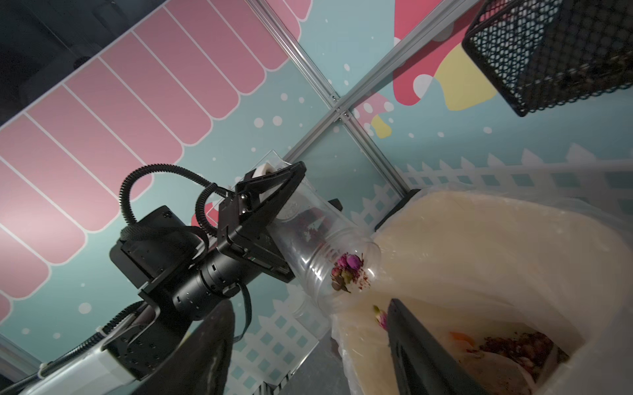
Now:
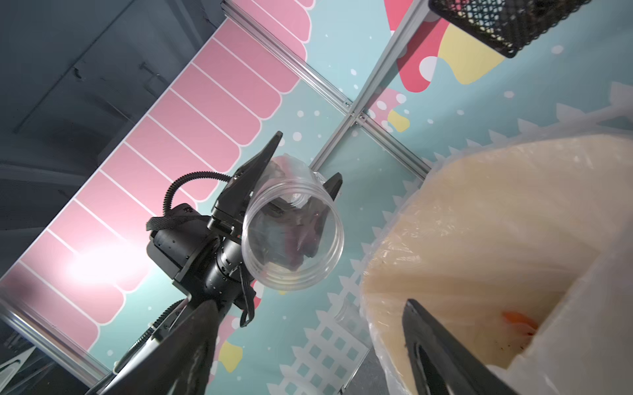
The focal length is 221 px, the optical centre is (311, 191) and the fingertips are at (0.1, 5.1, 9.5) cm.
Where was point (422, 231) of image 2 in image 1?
[398, 254]
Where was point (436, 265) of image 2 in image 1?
[405, 287]
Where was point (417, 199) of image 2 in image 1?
[397, 221]
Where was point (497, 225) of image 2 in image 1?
[470, 263]
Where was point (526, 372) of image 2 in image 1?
out of view
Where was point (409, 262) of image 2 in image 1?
[381, 281]
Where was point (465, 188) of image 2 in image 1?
[443, 220]
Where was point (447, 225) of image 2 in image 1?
[422, 252]
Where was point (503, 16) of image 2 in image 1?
[529, 78]
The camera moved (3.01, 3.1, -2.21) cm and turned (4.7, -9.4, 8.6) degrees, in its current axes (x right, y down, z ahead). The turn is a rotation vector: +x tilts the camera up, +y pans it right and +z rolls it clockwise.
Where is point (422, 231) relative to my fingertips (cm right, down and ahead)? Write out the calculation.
Match in image 1: (398, 254)
Lens distortion: small
Without the rotation = (398, 254) rotated by (-4.7, 9.4, -8.6) degrees = (457, 262)
Shift in x = 457 - 422 = 35 px
Pixels from centre = 457 - 311 = 146 px
Depth = (focal length * move right - pixels from centre * move ahead) / shift = (221 * 3.01 - 146 * (-2.21)) / 35 = (665.21 - (-322.66)) / 35 = 987.87 / 35 = 28.2 cm
Right of the camera ~ 14.2 cm
Down from the camera ~ 4.8 cm
From the fingertips = (right, down, depth) - fingertips = (14.2, 4.8, 28.2) - (0.1, 5.1, 9.5) = (14.1, -0.3, 18.7) cm
Between the fingers? no
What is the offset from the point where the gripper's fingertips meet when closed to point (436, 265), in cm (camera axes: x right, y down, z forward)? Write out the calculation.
Match in image 1: (405, 287)
Lens distortion: small
Without the rotation = (405, 287) rotated by (-4.7, 9.4, -8.6) degrees = (474, 300)
Shift in x = 474 - 436 = 38 px
Pixels from centre = 474 - 311 = 163 px
Depth = (focal length * move right - pixels from centre * move ahead) / shift = (221 * 3.01 - 163 * (-2.21)) / 38 = (665.21 - (-360.23)) / 38 = 1025.44 / 38 = 27.0 cm
Right of the camera ~ 15.3 cm
Down from the camera ~ 8.5 cm
From the fingertips = (right, down, depth) - fingertips = (15.3, 8.5, 27.0) - (0.1, 5.1, 9.5) = (15.2, 3.4, 17.5) cm
Between the fingers? no
